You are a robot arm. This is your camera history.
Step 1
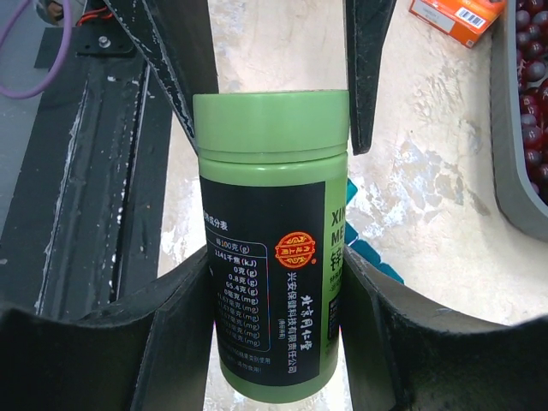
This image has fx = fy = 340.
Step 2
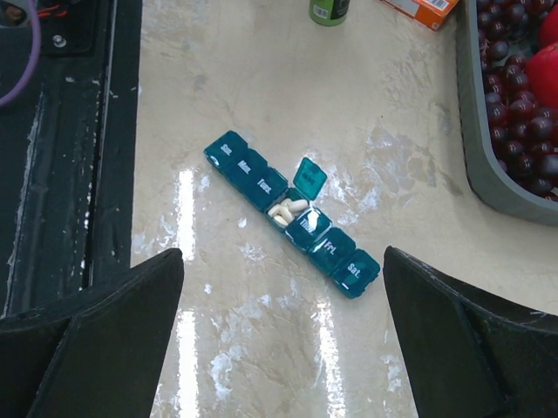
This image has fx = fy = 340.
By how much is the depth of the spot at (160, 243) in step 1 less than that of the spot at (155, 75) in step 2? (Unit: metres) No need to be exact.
0.07
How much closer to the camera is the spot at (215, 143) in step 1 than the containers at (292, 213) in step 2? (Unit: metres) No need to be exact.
0.23
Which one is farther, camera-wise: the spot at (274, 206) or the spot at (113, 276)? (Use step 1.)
spot at (113, 276)
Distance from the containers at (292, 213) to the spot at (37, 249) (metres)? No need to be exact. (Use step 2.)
0.24
